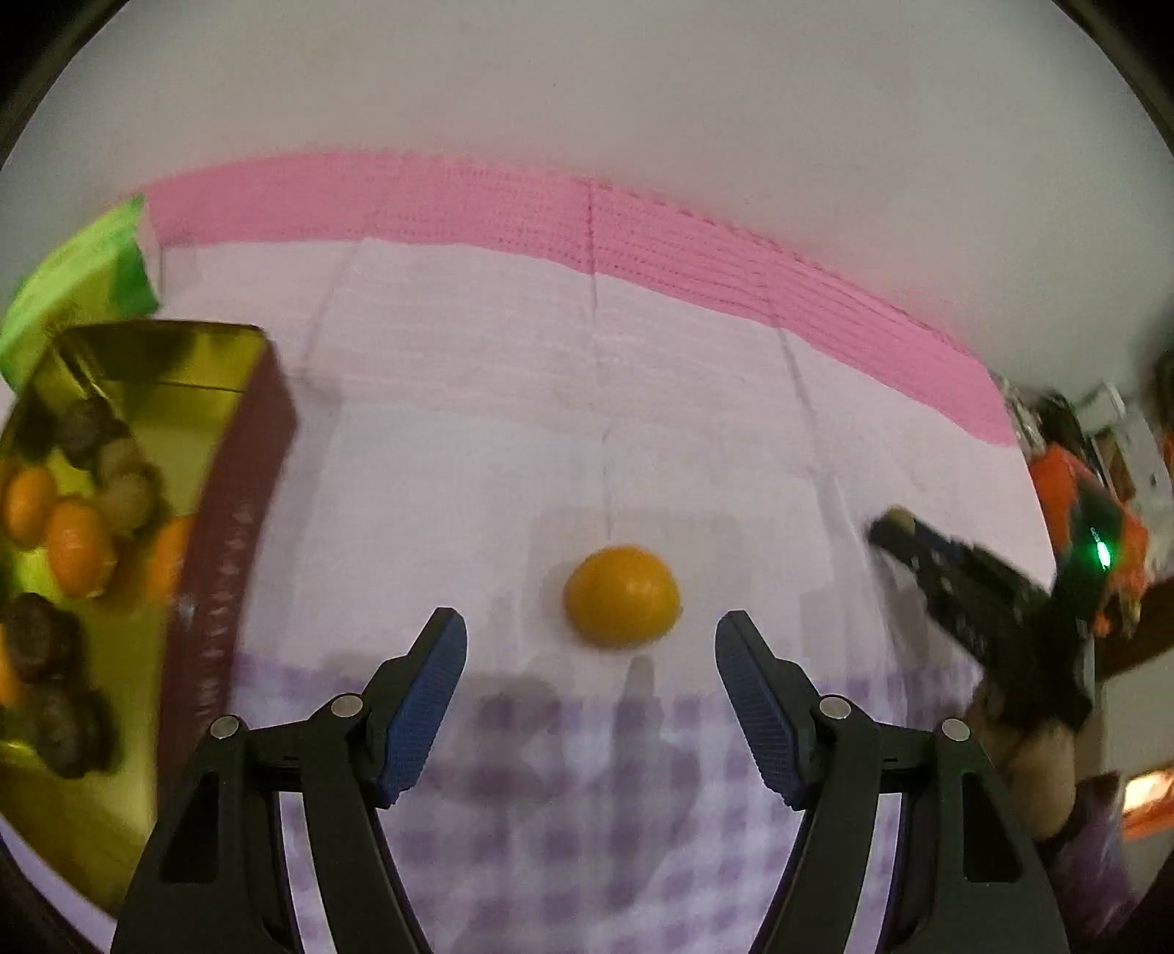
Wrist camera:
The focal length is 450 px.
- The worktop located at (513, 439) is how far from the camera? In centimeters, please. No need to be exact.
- The camera is 20 centimeters from the worktop located at (513, 439).
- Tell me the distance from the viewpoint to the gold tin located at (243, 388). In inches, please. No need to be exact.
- Close to 5 inches.
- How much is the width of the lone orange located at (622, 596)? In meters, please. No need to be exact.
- Approximately 0.04 meters.
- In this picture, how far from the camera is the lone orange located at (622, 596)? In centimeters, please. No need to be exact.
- Its depth is about 15 centimeters.
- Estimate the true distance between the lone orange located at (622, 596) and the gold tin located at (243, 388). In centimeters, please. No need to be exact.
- ~15 centimeters
